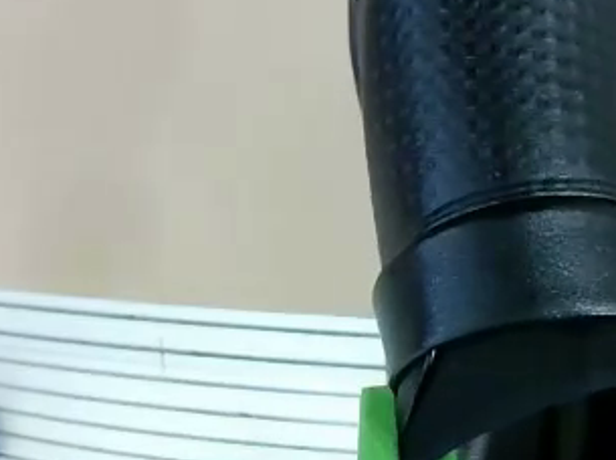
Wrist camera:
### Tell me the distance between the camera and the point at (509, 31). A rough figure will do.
0.13 m

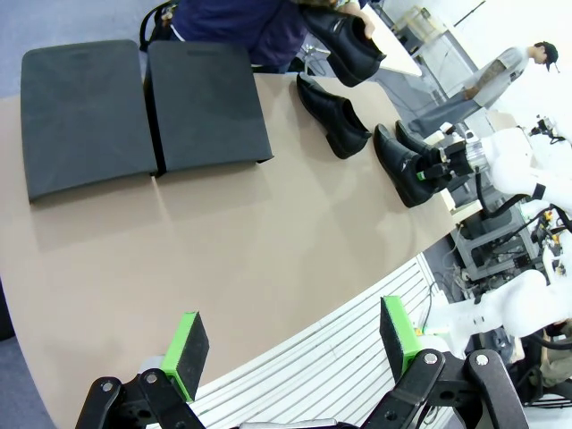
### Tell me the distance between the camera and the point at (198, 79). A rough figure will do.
0.54 m

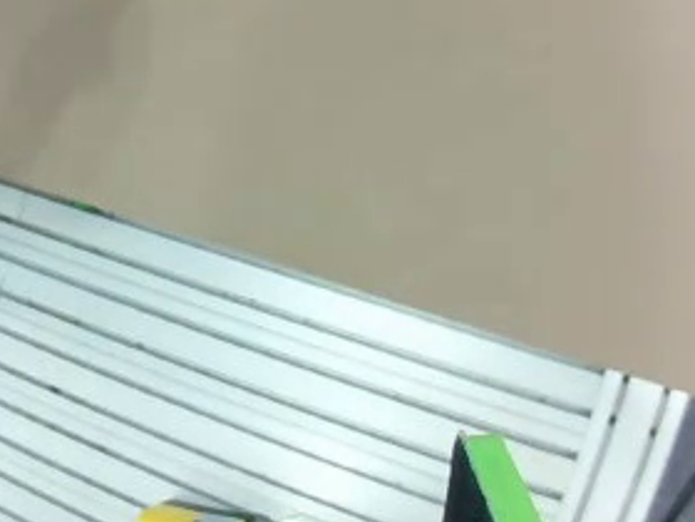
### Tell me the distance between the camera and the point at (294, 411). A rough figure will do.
0.65 m

